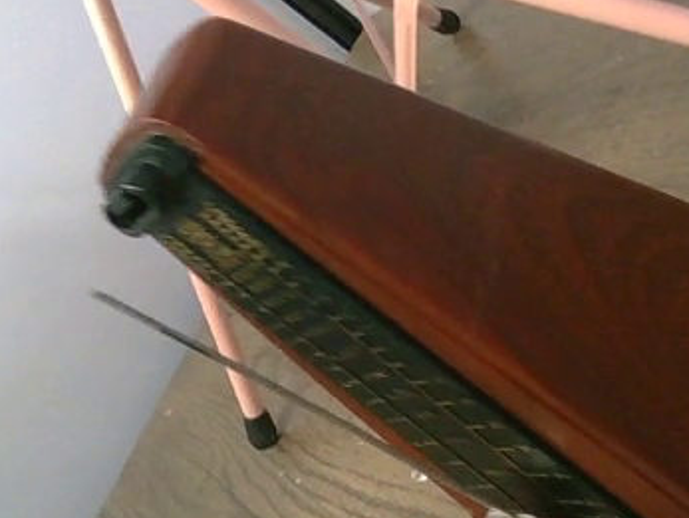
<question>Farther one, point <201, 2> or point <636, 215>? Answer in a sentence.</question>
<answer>When point <201, 2> and point <636, 215> are compared by camera distance, the farther is point <201, 2>.</answer>
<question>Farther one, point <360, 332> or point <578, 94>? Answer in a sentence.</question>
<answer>When point <360, 332> and point <578, 94> are compared by camera distance, the farther is point <578, 94>.</answer>
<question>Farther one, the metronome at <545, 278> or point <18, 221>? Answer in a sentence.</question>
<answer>When the metronome at <545, 278> and point <18, 221> are compared by camera distance, the farther is point <18, 221>.</answer>
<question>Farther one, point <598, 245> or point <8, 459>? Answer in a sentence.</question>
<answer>When point <598, 245> and point <8, 459> are compared by camera distance, the farther is point <8, 459>.</answer>
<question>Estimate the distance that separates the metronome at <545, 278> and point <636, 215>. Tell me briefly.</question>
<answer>Straight-line distance, the metronome at <545, 278> to point <636, 215>: 1.1 in.</answer>
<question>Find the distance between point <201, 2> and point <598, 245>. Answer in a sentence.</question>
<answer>The vector from point <201, 2> to point <598, 245> has a length of 12.7 in.</answer>
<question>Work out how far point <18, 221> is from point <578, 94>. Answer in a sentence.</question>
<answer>The distance of point <18, 221> from point <578, 94> is about 23.8 in.</answer>
